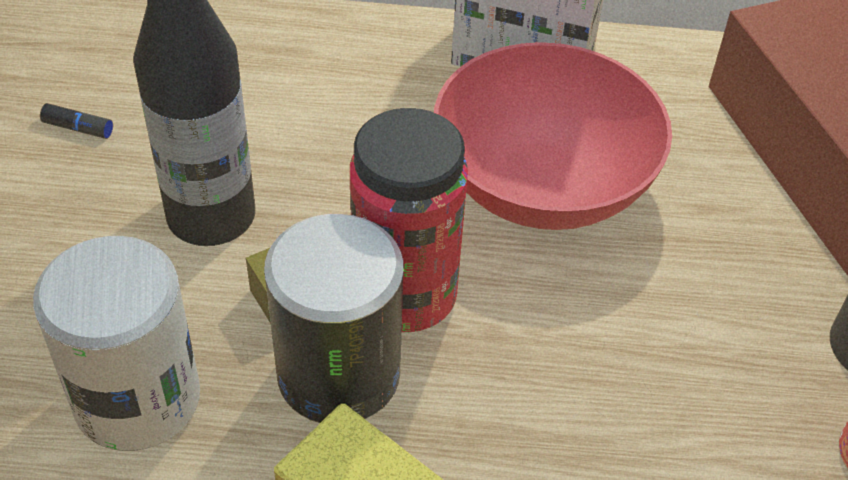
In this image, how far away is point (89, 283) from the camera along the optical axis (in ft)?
2.010

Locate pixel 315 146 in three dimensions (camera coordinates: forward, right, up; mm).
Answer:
(834, -77, 66)

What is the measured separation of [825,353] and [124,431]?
42.4 cm

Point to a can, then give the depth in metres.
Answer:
(119, 341), 0.593 metres

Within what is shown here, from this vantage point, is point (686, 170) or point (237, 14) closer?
point (686, 170)

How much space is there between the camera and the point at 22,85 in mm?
865

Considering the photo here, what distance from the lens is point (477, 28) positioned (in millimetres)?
859

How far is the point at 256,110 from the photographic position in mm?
856

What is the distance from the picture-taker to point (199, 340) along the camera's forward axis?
72.5 centimetres

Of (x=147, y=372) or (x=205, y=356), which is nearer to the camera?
(x=147, y=372)

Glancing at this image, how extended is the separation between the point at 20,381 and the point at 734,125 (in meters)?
0.521

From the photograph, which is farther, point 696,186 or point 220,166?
point 696,186

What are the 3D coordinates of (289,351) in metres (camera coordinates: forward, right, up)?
(0.643, -0.073, -0.061)

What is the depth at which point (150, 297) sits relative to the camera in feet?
1.995

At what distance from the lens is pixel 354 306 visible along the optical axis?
609 millimetres

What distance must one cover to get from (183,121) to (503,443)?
26.4 centimetres

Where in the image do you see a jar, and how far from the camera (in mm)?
(415, 203), 641 mm

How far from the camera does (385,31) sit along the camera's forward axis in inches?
36.06

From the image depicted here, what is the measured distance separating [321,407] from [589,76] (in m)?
0.316
